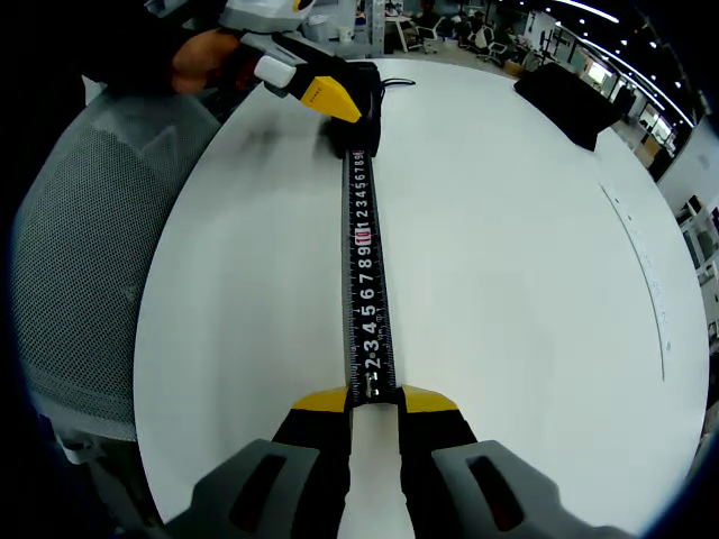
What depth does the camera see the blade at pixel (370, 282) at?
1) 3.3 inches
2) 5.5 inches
2

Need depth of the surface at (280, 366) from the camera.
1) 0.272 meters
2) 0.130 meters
2

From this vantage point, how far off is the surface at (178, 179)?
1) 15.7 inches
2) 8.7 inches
2

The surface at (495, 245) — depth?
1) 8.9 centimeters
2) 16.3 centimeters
2

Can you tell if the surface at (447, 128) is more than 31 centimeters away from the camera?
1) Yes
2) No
2

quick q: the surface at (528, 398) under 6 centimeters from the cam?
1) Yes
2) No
2

